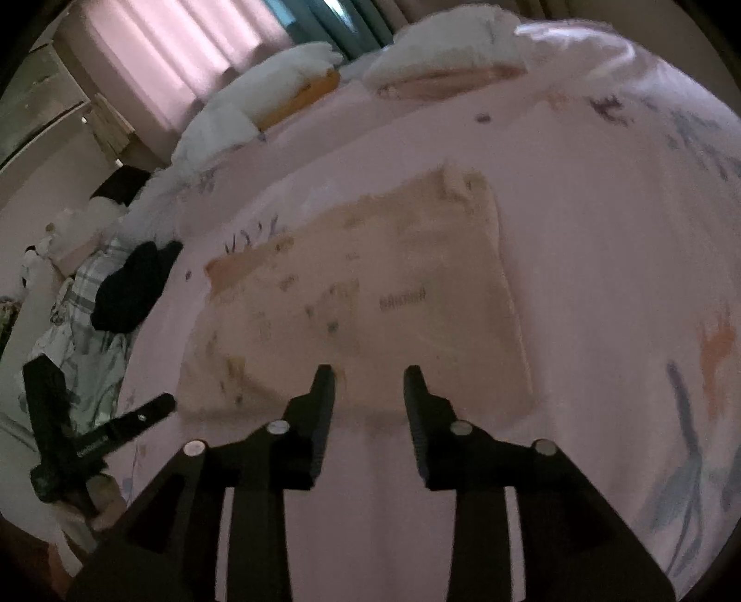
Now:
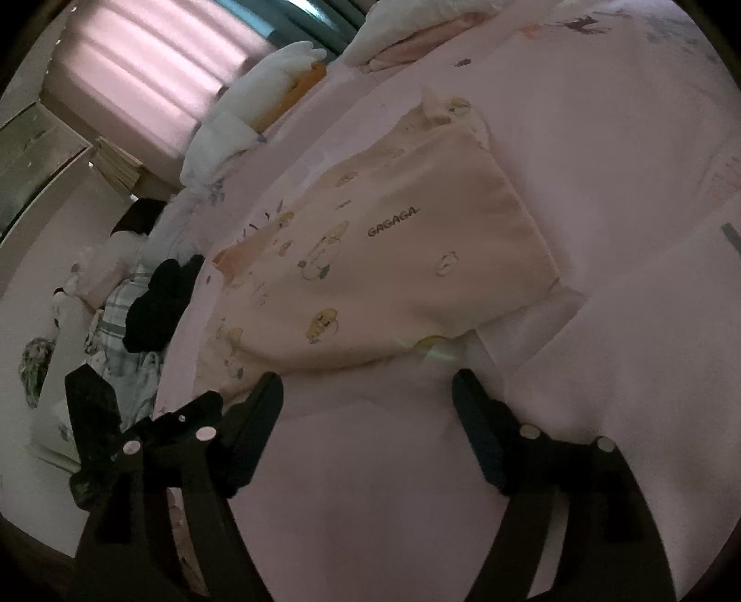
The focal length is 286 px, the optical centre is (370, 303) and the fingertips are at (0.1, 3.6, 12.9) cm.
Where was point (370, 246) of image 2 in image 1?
[381, 316]
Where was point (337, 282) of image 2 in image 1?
[346, 341]
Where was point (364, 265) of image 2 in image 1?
[374, 335]
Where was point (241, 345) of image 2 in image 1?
[244, 375]
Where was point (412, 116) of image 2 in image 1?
[430, 180]
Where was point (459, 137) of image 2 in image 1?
[475, 236]
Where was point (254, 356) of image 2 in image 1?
[257, 390]
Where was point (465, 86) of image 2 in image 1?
[483, 153]
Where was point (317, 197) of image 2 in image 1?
[321, 233]
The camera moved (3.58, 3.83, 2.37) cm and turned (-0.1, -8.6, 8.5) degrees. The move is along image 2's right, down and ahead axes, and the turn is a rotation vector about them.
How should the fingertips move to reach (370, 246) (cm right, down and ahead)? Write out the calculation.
In image 1: (381, 316)
Lens distortion: small
Corrected for the turn = (381, 316) rotated by (0.1, 8.6, -8.5) degrees = (426, 311)
Disparity in y = 311 - 246 = 65 px
Pixels from centre = 311 - 303 = 8 px
Depth = (focal length * move down - pixels from centre * move ahead) / disparity = (286 * 3.83 - 8 * 2.37) / 65 = (1095.38 - 18.96) / 65 = 1076.42 / 65 = 16.6 cm
Right of the camera = (x - centre x) * depth / focal length = (370 - 370) * 16.6 / 286 = 0.0 cm
Down from the camera = (y - centre y) * depth / focal length = (246 - 303) * 16.6 / 286 = -3.3 cm
Offset = (right, down, depth) - fingertips = (0.0, -3.3, 16.6) - (0.1, 3.6, 12.9) = (-0.1, -6.9, 3.7) cm
Would the fingertips close on that exact spot? no
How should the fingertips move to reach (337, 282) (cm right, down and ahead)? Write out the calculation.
In image 1: (346, 341)
Lens distortion: small
Corrected for the turn = (346, 341) rotated by (0.1, 8.6, -8.5) degrees = (395, 340)
Disparity in x = 395 - 337 = 58 px
Pixels from centre = 395 - 370 = 25 px
Depth = (focal length * move right - pixels from centre * move ahead) / disparity = (286 * 3.58 - 25 * 2.37) / 58 = (1023.88 - 59.25) / 58 = 964.63 / 58 = 16.6 cm
Right of the camera = (x - centre x) * depth / focal length = (337 - 370) * 16.6 / 286 = -1.9 cm
Down from the camera = (y - centre y) * depth / focal length = (282 - 303) * 16.6 / 286 = -1.2 cm
Offset = (right, down, depth) - fingertips = (-1.9, -1.2, 16.6) - (0.1, 3.6, 12.9) = (-2.0, -4.8, 3.7) cm
Would the fingertips close on that exact spot? no
